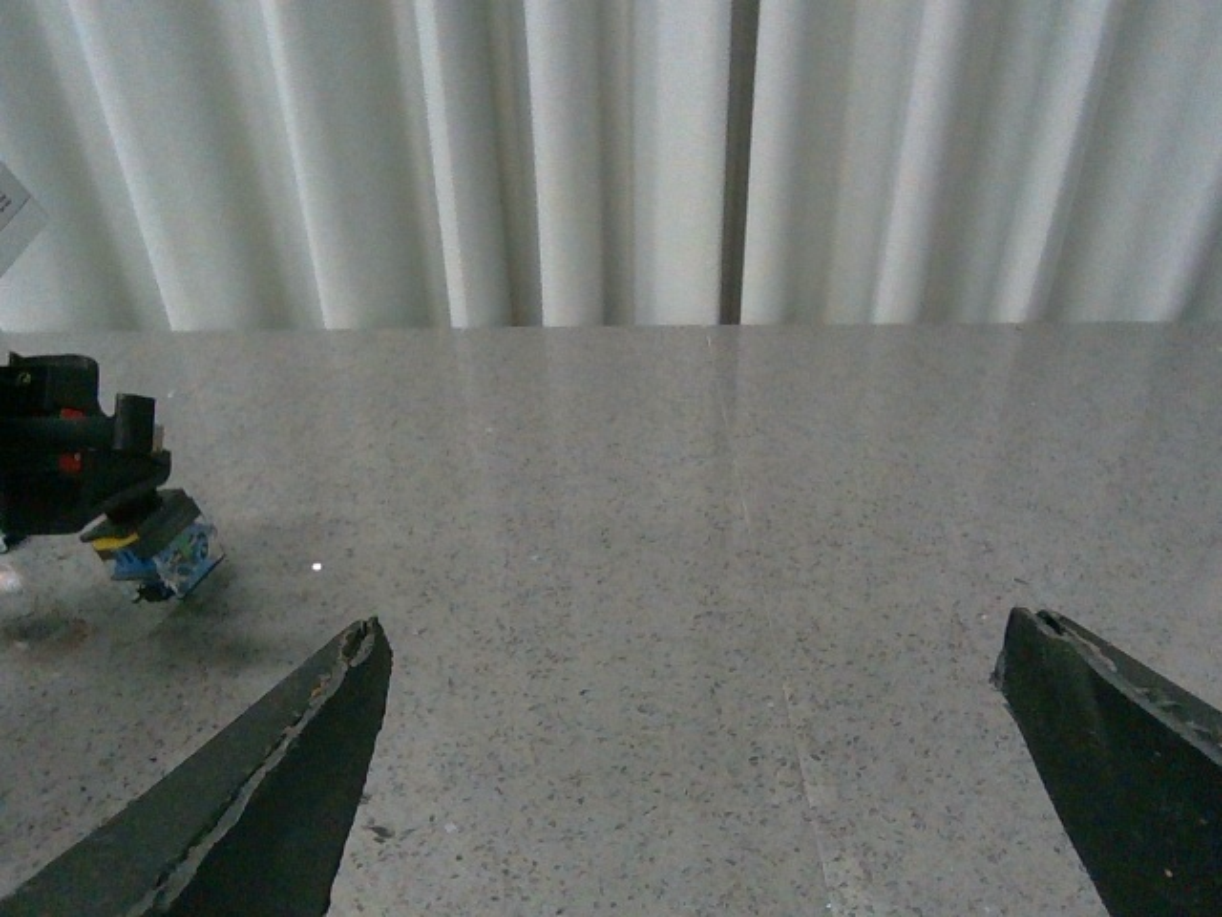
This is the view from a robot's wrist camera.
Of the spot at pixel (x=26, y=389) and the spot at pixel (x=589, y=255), the spot at pixel (x=26, y=389) is higher.
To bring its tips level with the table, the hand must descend 6.3 inches.
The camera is 9.1 inches above the table.
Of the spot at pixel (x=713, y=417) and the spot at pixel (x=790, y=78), the spot at pixel (x=713, y=417) is lower.
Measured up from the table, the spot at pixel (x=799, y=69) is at 7.7 inches.
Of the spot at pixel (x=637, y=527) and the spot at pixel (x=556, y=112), the spot at pixel (x=637, y=527) is lower.
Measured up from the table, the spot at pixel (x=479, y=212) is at 3.5 inches.
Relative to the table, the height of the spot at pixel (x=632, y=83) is 7.3 inches.
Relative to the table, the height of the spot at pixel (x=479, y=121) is 6.3 inches.
